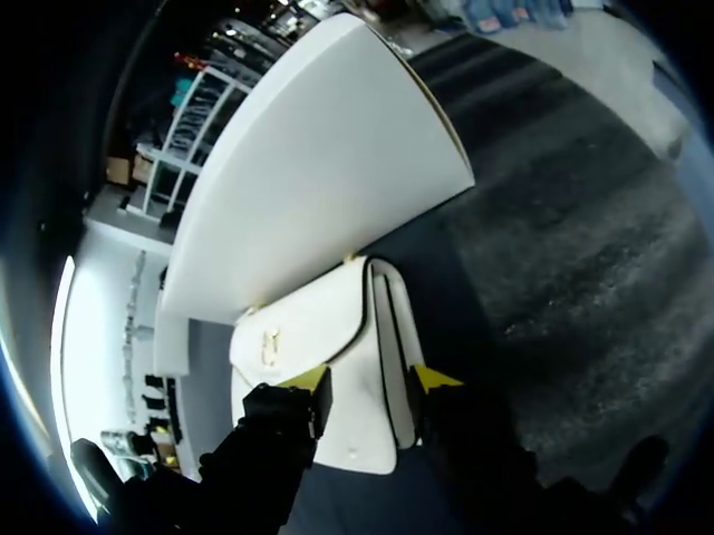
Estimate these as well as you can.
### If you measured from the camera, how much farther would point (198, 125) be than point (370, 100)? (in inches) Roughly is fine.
Roughly 57 inches.

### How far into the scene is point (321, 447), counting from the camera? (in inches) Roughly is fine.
The depth is 5 inches.

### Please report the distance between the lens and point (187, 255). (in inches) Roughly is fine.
6 inches from the camera.

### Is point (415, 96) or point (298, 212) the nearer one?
Point (415, 96) is in front.

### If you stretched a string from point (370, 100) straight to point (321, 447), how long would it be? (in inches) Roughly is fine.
The distance is about 8 inches.

